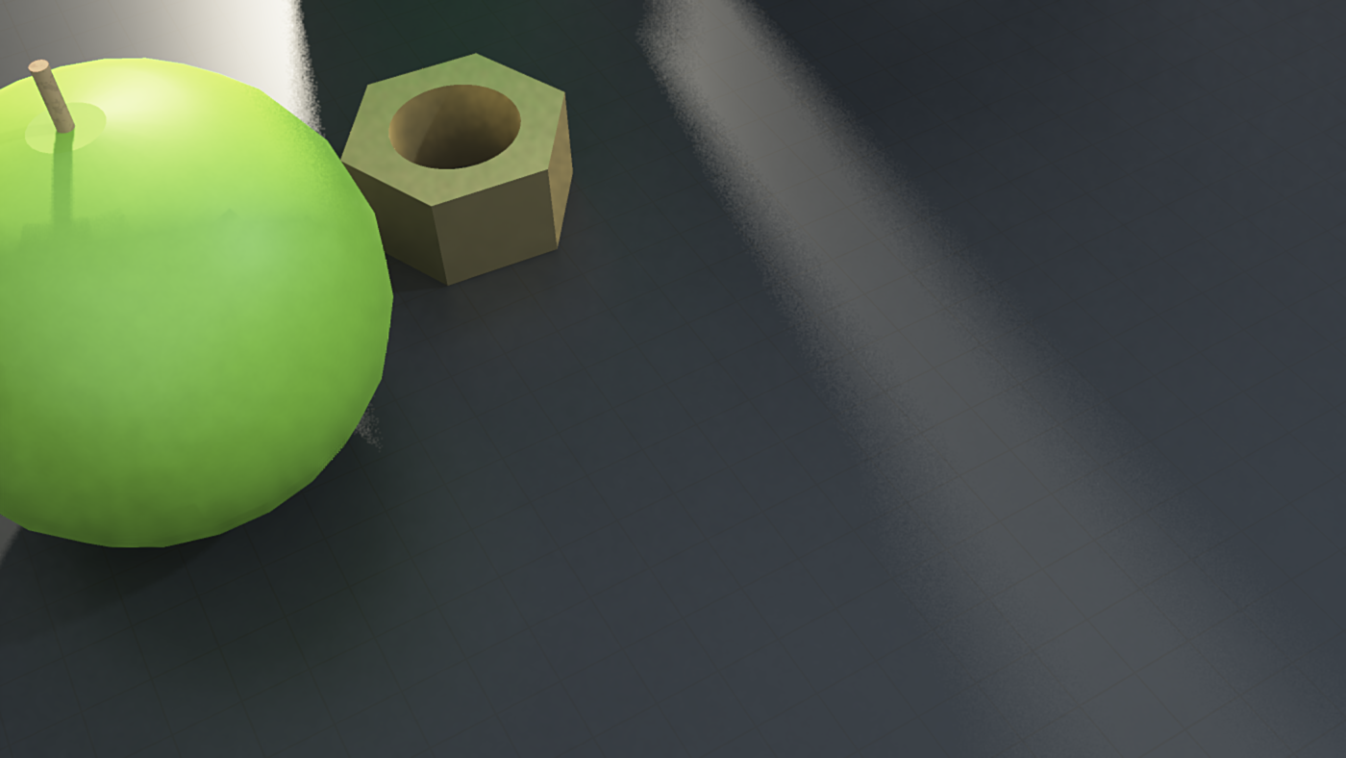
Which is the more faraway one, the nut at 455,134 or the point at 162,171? nut at 455,134
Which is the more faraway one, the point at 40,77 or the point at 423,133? point at 423,133
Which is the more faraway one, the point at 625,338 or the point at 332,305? point at 625,338
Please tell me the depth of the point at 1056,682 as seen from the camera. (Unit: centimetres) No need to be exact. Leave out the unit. 21
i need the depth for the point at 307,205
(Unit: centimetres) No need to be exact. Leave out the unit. 20
